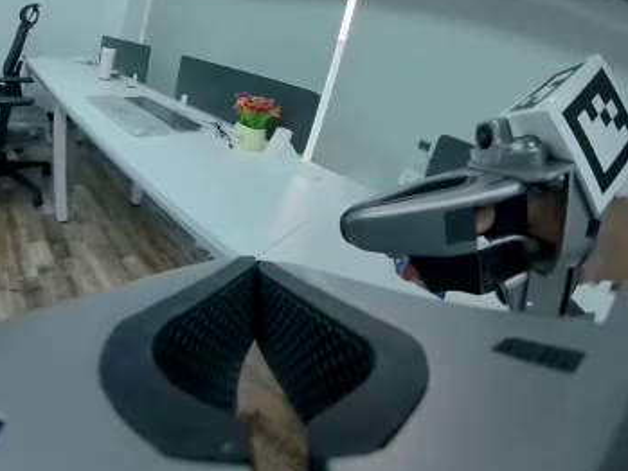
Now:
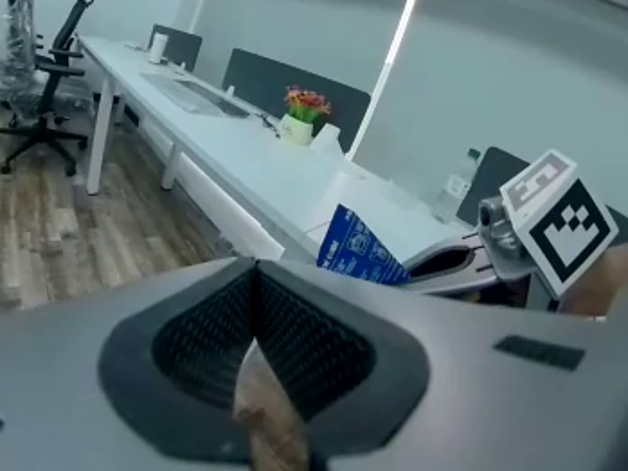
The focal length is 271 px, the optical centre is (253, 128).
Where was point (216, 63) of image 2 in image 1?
[168, 71]
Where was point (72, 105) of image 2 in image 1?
[27, 135]
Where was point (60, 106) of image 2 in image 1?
[15, 138]
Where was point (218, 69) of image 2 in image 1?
[170, 77]
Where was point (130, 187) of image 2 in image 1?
[99, 208]
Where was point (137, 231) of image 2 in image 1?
[112, 253]
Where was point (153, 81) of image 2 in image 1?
[101, 105]
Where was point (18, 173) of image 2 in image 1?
out of view
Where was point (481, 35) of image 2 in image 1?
[427, 19]
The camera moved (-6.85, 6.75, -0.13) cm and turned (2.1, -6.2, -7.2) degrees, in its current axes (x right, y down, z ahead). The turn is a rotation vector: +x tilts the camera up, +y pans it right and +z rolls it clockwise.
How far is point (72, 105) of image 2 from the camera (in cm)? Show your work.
Same point in image 1: (27, 135)
Lens distortion: too large to triangulate
Depth ≈ 135.7 cm
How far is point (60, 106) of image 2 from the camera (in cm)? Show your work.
Same point in image 1: (15, 138)
Lens distortion: too large to triangulate
Depth ≈ 132.6 cm
